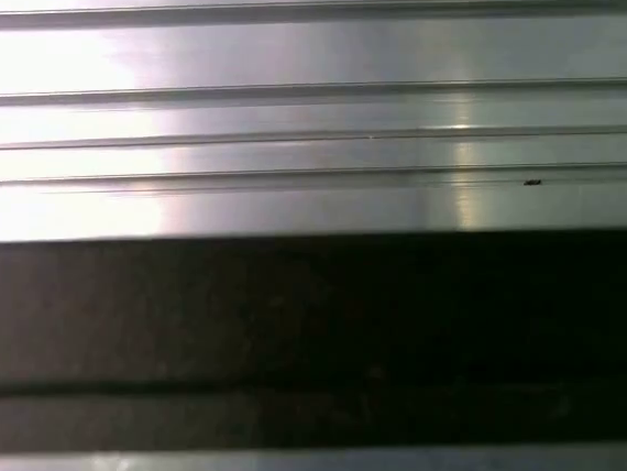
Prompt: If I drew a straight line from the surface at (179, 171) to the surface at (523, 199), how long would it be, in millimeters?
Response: 163

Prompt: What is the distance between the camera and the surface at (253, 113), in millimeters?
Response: 204

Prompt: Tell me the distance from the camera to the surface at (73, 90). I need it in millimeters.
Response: 201

